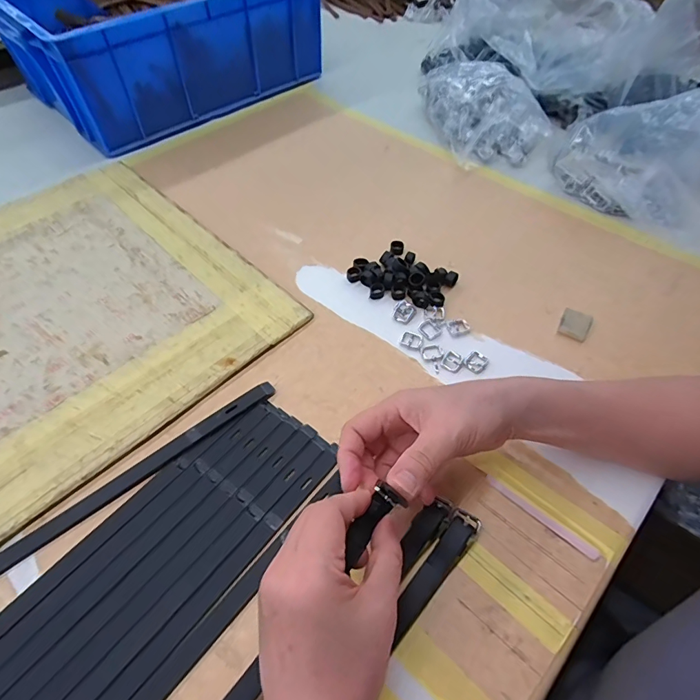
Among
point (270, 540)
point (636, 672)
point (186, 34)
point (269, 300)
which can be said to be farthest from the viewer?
point (186, 34)

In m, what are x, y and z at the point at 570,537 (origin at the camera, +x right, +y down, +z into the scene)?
(0.167, 0.142, 0.322)

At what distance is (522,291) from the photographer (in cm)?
49.7

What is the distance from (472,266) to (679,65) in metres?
0.638

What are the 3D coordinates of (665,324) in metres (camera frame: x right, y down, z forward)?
(0.342, -0.027, 0.462)

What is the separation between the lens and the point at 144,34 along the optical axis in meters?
0.615

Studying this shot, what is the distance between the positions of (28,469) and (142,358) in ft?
0.433

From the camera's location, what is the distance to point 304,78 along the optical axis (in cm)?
83.5

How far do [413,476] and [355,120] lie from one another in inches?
27.00

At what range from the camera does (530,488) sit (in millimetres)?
350

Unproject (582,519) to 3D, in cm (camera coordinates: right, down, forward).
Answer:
(18.2, 13.3, 33.3)

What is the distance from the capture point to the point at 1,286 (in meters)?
0.498

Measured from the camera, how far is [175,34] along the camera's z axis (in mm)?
642

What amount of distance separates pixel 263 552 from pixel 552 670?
0.209 metres

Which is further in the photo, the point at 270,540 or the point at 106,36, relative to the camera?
the point at 106,36

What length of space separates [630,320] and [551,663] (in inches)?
13.76

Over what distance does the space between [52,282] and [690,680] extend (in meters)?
0.646

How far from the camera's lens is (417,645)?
0.934 feet

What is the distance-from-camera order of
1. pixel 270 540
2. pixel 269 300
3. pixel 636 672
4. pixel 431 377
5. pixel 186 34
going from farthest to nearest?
pixel 186 34, pixel 269 300, pixel 431 377, pixel 270 540, pixel 636 672

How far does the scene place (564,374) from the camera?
1.379 ft

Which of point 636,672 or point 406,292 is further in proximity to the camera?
point 406,292

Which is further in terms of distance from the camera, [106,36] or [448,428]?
[106,36]

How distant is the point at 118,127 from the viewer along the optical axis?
2.188 feet
